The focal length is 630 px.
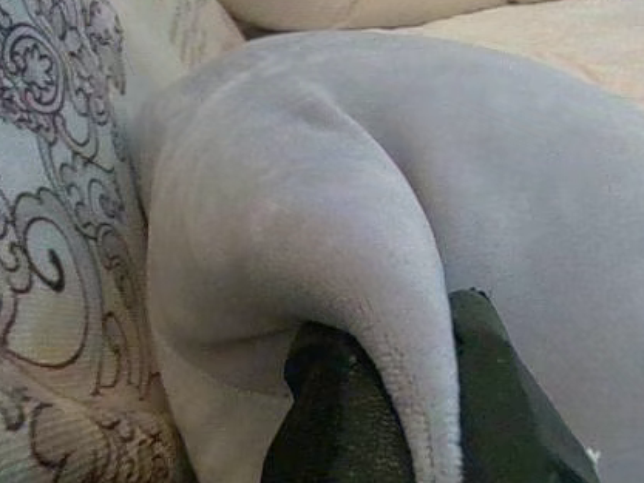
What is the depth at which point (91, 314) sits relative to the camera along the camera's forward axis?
182 mm

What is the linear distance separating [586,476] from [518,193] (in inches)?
2.76

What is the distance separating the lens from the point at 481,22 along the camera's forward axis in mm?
1008

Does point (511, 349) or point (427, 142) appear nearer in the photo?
point (511, 349)

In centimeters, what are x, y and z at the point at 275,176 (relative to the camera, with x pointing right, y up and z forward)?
(-0.7, 1.0, 10.2)

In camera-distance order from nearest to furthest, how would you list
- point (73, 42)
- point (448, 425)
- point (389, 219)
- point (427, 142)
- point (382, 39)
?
point (448, 425)
point (389, 219)
point (427, 142)
point (382, 39)
point (73, 42)

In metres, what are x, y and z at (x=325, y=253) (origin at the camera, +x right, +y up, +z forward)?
(0.000, -0.002, 0.077)

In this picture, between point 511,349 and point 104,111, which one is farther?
point 104,111

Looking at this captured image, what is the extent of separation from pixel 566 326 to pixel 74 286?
0.13m

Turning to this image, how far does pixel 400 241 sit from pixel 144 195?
0.20 m

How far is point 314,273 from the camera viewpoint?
0.08 meters

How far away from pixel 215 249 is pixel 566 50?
2.878ft

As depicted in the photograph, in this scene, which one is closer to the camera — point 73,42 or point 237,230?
point 237,230

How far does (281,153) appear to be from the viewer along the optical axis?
112 millimetres

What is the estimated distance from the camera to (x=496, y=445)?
5.9 centimetres

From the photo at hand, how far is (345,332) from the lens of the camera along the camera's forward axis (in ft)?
0.23

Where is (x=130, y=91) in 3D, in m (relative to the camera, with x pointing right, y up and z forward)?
(-0.087, 0.068, 0.298)

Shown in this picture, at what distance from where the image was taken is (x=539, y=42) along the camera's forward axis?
2.963ft

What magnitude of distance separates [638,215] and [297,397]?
80mm

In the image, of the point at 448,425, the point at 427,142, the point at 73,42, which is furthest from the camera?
the point at 73,42

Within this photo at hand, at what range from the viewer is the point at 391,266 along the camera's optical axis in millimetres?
72

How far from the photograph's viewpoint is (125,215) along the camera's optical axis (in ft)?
0.78

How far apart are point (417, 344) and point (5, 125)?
0.15 meters
